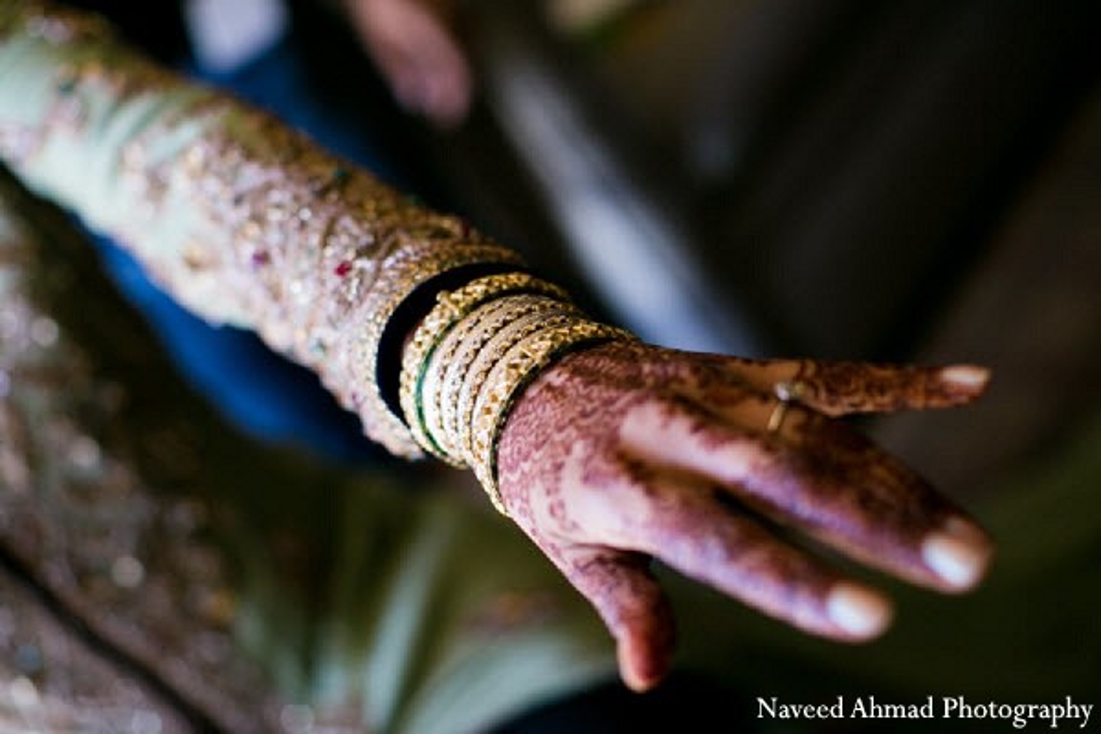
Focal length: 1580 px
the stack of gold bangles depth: 49.1 centimeters
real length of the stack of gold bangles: 6.5 centimeters
